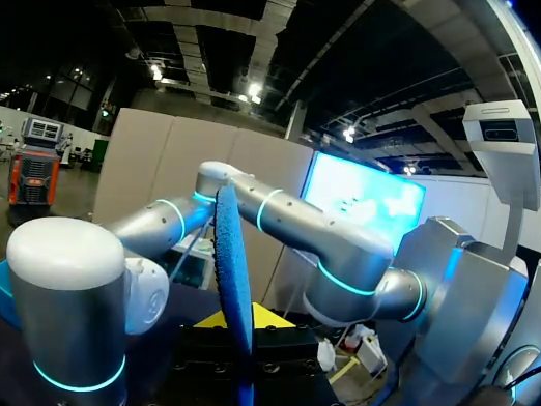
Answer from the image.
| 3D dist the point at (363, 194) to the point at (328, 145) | 6.55 metres. |
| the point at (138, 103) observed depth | 6.63 metres. |
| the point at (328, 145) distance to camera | 7.85 metres. |
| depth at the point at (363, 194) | 1.79 metres. |
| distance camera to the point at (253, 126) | 7.29 metres. |
